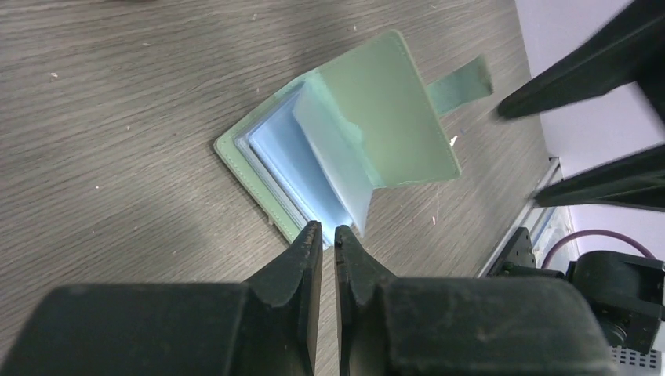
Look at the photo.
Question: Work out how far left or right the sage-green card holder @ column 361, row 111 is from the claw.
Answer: 2.2 cm to the right.

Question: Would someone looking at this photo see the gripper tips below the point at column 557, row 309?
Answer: No.

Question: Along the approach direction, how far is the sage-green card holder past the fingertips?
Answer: 10.6 cm.

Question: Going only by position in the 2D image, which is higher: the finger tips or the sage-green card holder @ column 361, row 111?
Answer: The sage-green card holder @ column 361, row 111.

